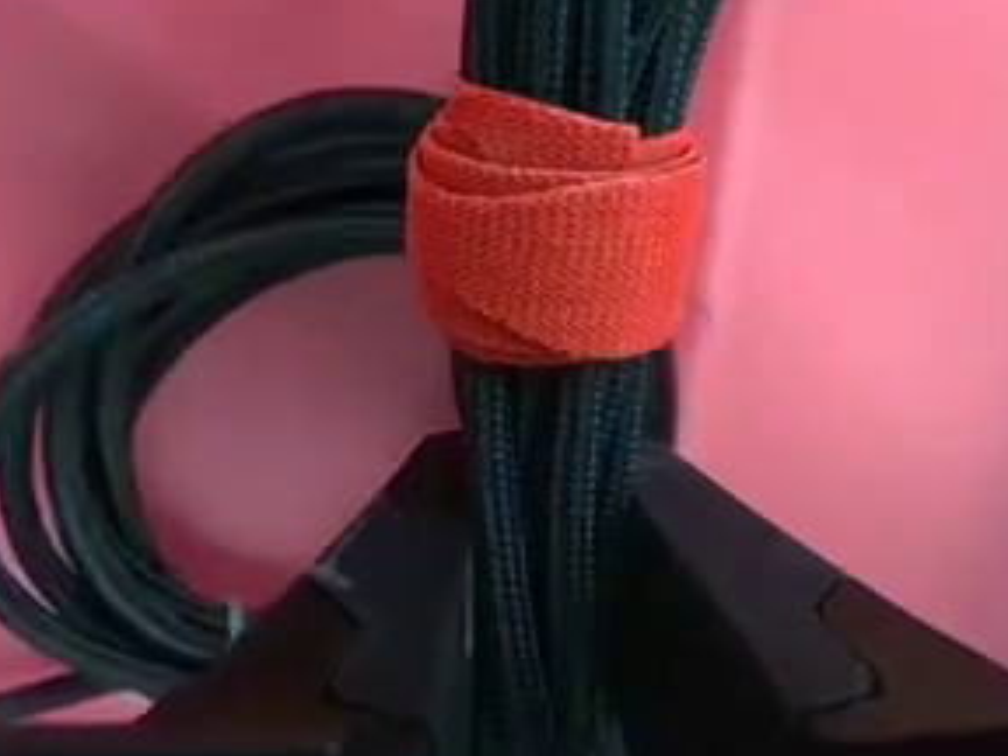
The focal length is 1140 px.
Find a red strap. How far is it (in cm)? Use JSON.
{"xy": [554, 225], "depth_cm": 7.9}
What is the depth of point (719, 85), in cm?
15.0
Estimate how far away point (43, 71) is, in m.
0.129
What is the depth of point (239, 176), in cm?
13.4
